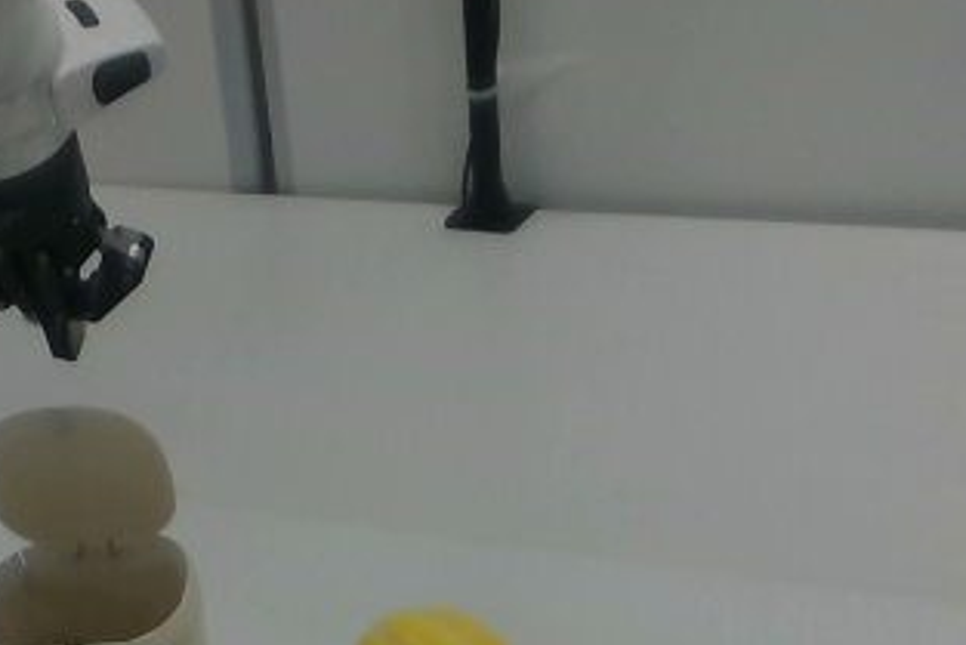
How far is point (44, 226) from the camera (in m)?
0.934
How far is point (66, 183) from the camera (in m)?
0.925
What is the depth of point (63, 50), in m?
0.876
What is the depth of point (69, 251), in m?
0.974
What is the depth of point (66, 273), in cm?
99.2
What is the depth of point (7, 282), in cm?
100.2
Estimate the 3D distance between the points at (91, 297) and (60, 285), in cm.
2.0
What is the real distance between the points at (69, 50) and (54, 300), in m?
0.171
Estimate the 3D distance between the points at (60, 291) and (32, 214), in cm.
7.8
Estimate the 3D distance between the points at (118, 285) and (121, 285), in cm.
0.2
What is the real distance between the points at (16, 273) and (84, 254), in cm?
4.3
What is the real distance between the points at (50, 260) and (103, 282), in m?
0.034
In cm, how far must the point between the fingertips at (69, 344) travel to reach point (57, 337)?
2.0
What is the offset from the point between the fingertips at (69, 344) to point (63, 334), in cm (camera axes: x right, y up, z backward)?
-0.1, 0.1, 2.7
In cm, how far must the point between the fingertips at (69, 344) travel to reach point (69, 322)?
3.3
